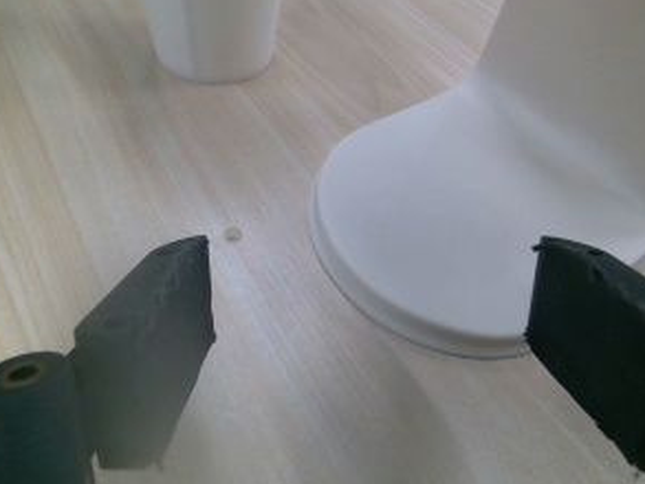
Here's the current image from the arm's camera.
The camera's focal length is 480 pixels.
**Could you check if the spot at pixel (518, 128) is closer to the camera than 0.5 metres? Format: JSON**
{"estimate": true}

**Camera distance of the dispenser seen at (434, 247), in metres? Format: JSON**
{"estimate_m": 0.153}

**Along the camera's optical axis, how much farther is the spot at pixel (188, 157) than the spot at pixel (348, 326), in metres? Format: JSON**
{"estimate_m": 0.037}

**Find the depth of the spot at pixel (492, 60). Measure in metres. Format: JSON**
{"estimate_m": 0.199}

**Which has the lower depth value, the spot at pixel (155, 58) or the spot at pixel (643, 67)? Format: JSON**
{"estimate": "spot at pixel (643, 67)"}

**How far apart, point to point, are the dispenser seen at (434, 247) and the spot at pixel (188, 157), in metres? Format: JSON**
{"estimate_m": 0.098}

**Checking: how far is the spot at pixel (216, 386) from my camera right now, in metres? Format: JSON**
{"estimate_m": 0.129}

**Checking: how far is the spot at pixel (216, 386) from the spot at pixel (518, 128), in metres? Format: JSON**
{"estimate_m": 0.150}

